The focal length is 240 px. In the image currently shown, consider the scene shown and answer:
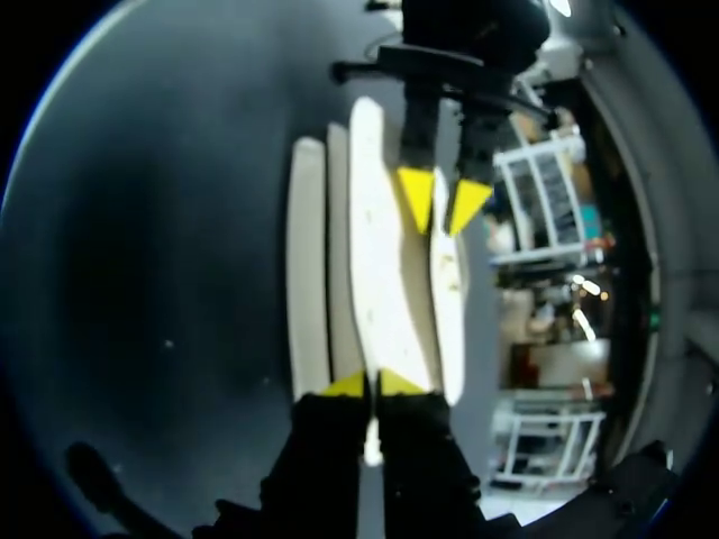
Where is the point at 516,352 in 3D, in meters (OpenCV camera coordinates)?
(2.484, 1.238, 3.395)

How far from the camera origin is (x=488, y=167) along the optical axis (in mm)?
120

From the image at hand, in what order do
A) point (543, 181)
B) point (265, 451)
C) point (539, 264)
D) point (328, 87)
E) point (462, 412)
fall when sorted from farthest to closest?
1. point (539, 264)
2. point (543, 181)
3. point (462, 412)
4. point (328, 87)
5. point (265, 451)

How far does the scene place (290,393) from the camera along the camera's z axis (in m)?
0.120

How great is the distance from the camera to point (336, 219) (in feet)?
0.500

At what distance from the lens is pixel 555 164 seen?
1.853m

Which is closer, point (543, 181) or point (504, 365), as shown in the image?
point (543, 181)

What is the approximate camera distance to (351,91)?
0.644 feet

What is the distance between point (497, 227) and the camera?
2.288 m

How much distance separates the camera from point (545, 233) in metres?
2.151

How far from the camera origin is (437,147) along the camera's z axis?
1.155ft

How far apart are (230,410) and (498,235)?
2.689 m

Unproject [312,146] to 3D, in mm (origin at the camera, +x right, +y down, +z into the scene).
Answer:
(-40, -94, 147)

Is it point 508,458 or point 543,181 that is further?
point 508,458

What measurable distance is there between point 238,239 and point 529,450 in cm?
443.3

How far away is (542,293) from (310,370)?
370.8cm

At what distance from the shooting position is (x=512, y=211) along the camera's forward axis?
248.1 centimetres

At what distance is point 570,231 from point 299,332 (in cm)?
282.2

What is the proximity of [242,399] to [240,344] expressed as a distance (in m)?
0.029

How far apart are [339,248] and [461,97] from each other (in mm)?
126

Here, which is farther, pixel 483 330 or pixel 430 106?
pixel 483 330

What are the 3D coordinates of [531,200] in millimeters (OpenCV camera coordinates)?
(1903, -927, 2240)

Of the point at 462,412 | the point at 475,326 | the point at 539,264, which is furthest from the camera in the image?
the point at 539,264
